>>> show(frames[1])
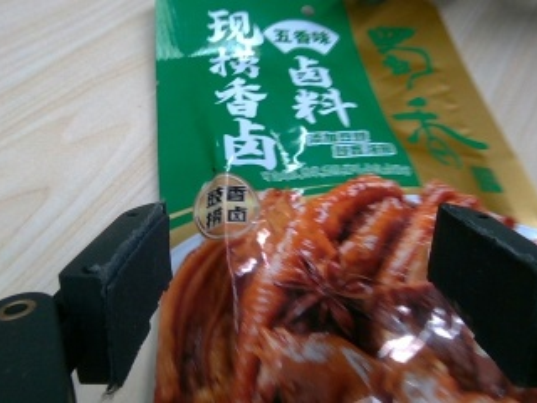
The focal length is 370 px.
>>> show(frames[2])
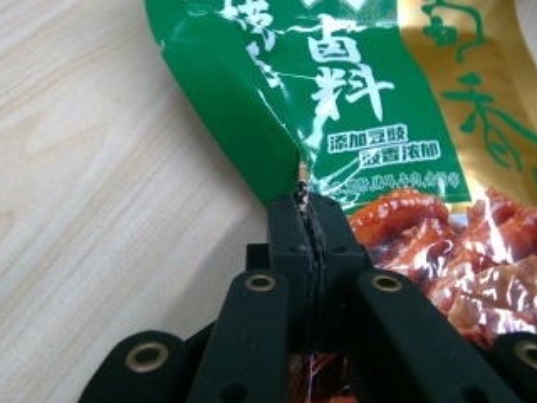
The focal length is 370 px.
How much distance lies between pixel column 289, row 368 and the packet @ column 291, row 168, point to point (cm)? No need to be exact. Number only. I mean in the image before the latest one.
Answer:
7
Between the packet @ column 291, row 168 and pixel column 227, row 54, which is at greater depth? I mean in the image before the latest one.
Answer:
pixel column 227, row 54
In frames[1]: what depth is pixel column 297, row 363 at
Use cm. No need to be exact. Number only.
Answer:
11
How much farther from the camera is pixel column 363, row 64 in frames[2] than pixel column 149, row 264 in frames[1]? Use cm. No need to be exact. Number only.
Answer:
4
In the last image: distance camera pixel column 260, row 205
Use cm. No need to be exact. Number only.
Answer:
11
